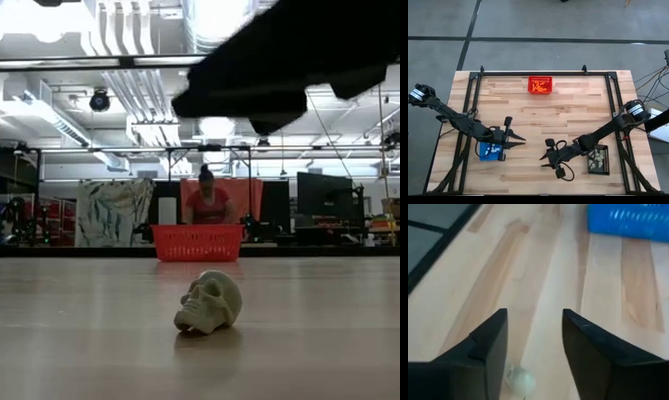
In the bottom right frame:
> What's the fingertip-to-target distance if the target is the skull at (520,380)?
approx. 0.076 m
